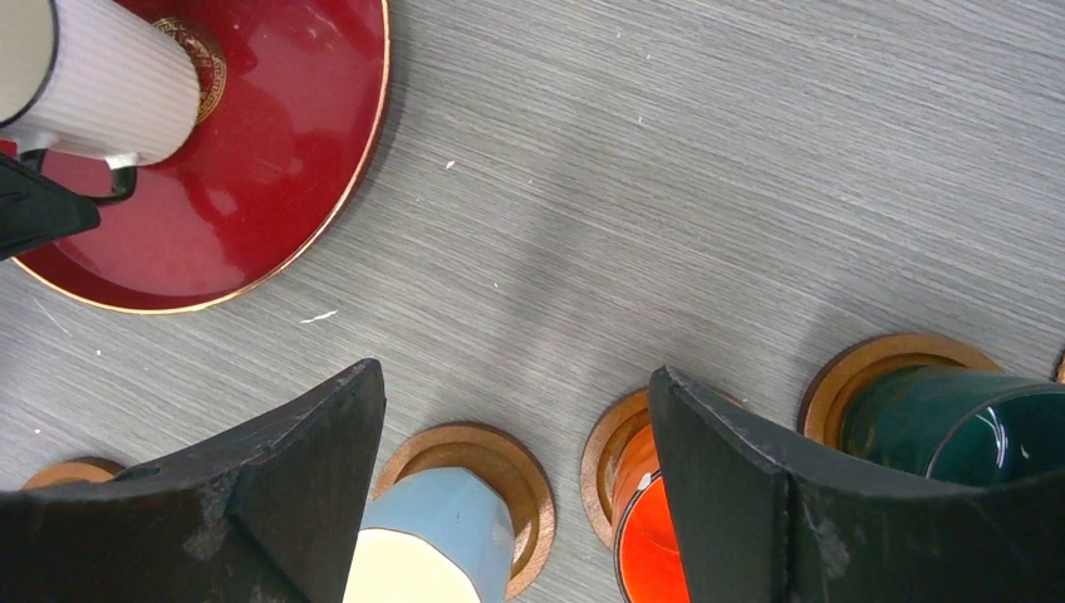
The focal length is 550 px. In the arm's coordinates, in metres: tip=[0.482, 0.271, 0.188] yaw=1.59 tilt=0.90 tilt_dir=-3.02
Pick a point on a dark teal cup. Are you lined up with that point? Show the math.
Dark teal cup: at (985, 430)
Where the gripper would land if lowered straight down: (555, 346)
Error right in the picture ≈ 0.217 m
Error up in the picture ≈ -0.041 m
Picture right, in the arm's axes = (cos(yaw), sin(yaw)) = (cos(1.59), sin(1.59)) = (-0.019, 1.000)
Picture up, in the arm's axes = (-sin(yaw), cos(yaw)) = (-1.000, -0.019)
Move = error right · picture right + error up · picture up = 0.217 · (-0.019, 1.000) + (-0.041) · (-1.000, -0.019) = (0.037, 0.218) m
Goal = tip + move = (0.482, 0.271) + (0.037, 0.218) = (0.519, 0.489) m
Distance to move = √(0.037² + 0.218²) = 0.221 m
Lined up (within 0.02 m)? 0.221 ≥ 0.02, so no
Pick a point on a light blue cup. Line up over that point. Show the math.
Light blue cup: at (441, 505)
Where the gripper would land if lowered straight down: (555, 346)
Error right in the picture ≈ -0.046 m
Error up in the picture ≈ -0.067 m
Picture right, in the arm's axes = (cos(yaw), sin(yaw)) = (cos(1.59), sin(1.59)) = (-0.019, 1.000)
Picture up, in the arm's axes = (-sin(yaw), cos(yaw)) = (-1.000, -0.019)
Move = error right · picture right + error up · picture up = -0.046 · (-0.019, 1.000) + (-0.067) · (-1.000, -0.019) = (0.068, -0.045) m
Goal = tip + move = (0.482, 0.271) + (0.068, -0.045) = (0.550, 0.226) m
Distance to move = √(0.068² + (-0.045)²) = 0.082 m
Lined up already (within 0.02 m)? 0.082 ≥ 0.02, so no
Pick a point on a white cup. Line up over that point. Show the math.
White cup: at (98, 74)
Where the gripper would land if lowered straight down: (555, 346)
Error right in the picture ≈ -0.209 m
Error up in the picture ≈ 0.130 m
Picture right, in the arm's axes = (cos(yaw), sin(yaw)) = (cos(1.59), sin(1.59)) = (-0.019, 1.000)
Picture up, in the arm's axes = (-sin(yaw), cos(yaw)) = (-1.000, -0.019)
Move = error right · picture right + error up · picture up = -0.209 · (-0.019, 1.000) + 0.130 · (-1.000, -0.019) = (-0.126, -0.211) m
Goal = tip + move = (0.482, 0.271) + (-0.126, -0.211) = (0.356, 0.060) m
Distance to move = √((-0.126)² + (-0.211)²) = 0.246 m
Lined up already (within 0.02 m)? 0.246 ≥ 0.02, so no
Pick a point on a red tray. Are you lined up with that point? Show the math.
Red tray: at (231, 207)
Where the gripper would land if lowered straight down: (555, 346)
Error right in the picture ≈ -0.202 m
Error up in the picture ≈ 0.086 m
Picture right, in the arm's axes = (cos(yaw), sin(yaw)) = (cos(1.59), sin(1.59)) = (-0.019, 1.000)
Picture up, in the arm's axes = (-sin(yaw), cos(yaw)) = (-1.000, -0.019)
Move = error right · picture right + error up · picture up = -0.202 · (-0.019, 1.000) + 0.086 · (-1.000, -0.019) = (-0.082, -0.204) m
Goal = tip + move = (0.482, 0.271) + (-0.082, -0.204) = (0.400, 0.067) m
Distance to move = √((-0.082)² + (-0.204)²) = 0.220 m
Lined up (within 0.02 m)? 0.220 ≥ 0.02, so no
